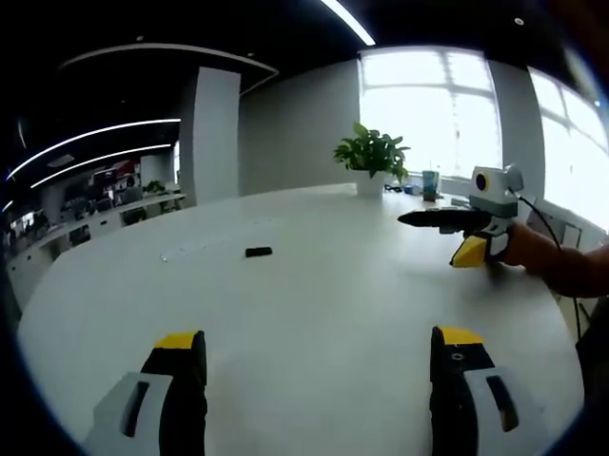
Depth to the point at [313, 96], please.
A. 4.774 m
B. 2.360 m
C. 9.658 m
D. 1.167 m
B.
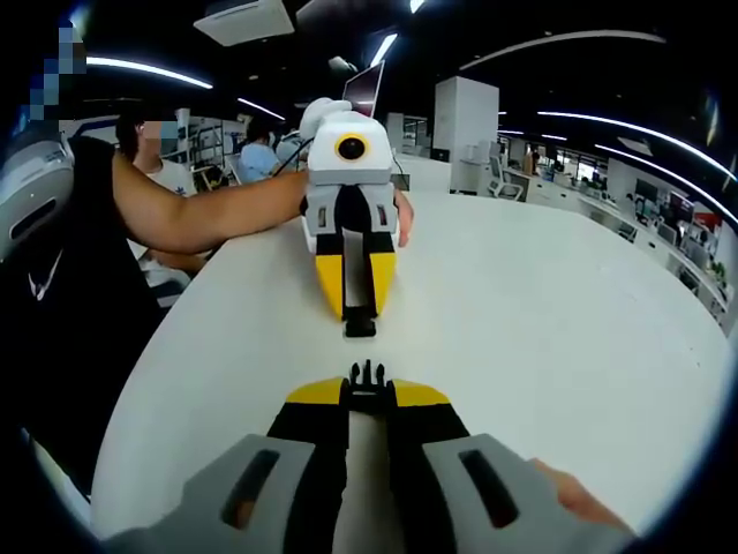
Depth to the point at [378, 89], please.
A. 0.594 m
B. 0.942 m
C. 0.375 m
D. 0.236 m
A.
